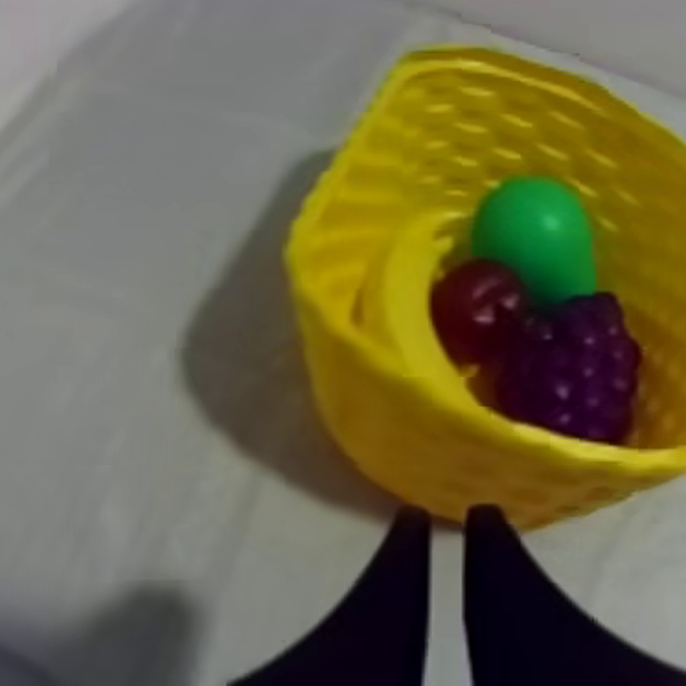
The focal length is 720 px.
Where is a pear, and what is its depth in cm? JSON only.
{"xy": [537, 234], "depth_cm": 36.3}
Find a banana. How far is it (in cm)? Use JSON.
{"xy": [401, 298], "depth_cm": 35.3}
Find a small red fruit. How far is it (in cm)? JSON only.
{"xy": [479, 308], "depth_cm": 34.5}
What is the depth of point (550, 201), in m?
0.369
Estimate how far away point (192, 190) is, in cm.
38.2
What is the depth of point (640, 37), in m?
0.554
